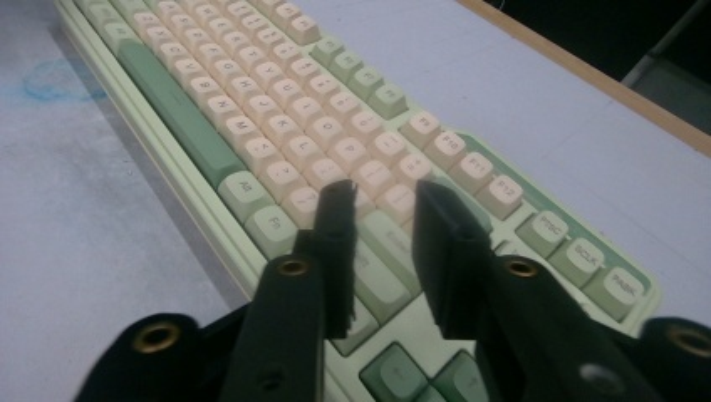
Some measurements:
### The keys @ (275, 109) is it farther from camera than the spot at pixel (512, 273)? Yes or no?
Yes

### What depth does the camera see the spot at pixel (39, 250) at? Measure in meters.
About 0.156 m

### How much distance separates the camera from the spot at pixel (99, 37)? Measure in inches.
About 8.7 in

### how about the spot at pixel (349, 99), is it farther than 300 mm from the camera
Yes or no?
No

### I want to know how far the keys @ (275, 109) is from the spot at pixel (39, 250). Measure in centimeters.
About 12.4 cm

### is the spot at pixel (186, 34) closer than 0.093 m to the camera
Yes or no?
No

